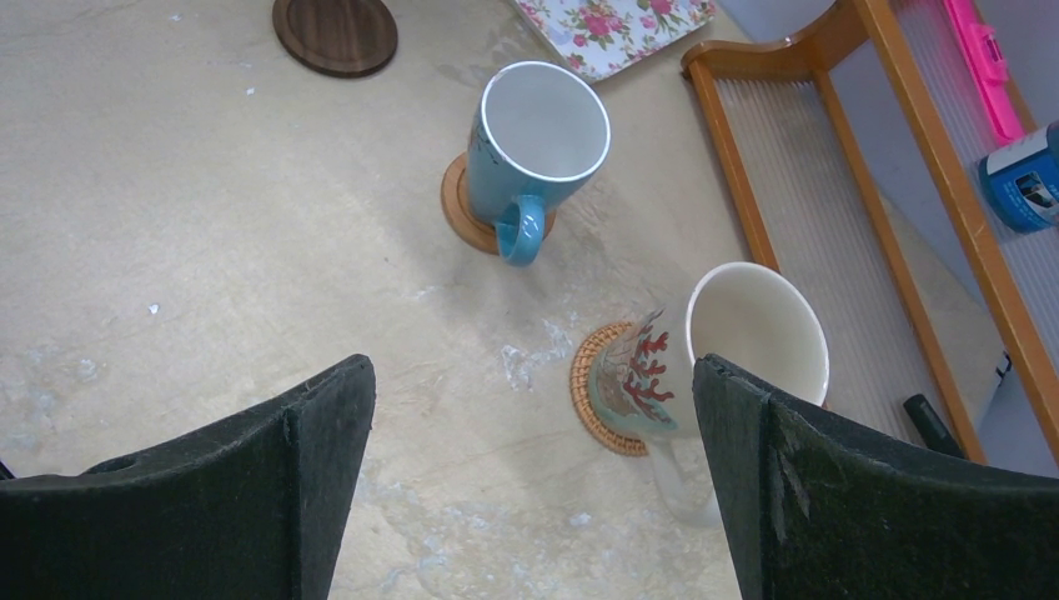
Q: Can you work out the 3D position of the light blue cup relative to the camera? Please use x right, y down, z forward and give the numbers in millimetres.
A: [0, -108, 367]
